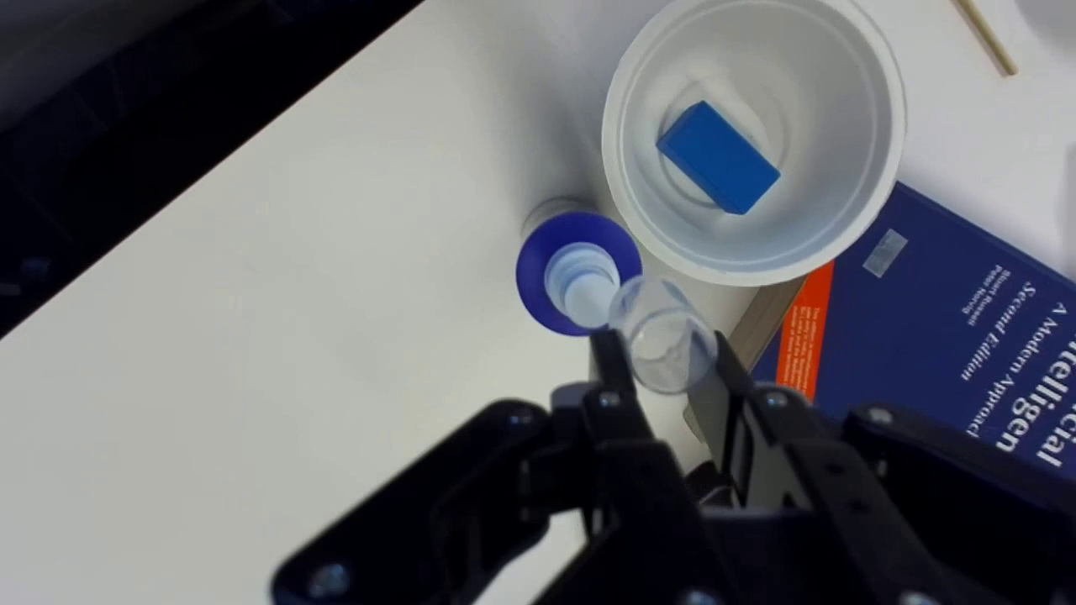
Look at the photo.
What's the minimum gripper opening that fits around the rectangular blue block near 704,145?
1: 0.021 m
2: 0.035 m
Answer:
2
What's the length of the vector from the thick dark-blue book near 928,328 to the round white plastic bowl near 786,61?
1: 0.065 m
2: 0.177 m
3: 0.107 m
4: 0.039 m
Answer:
2
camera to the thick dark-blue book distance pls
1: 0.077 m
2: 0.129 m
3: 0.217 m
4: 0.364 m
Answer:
4
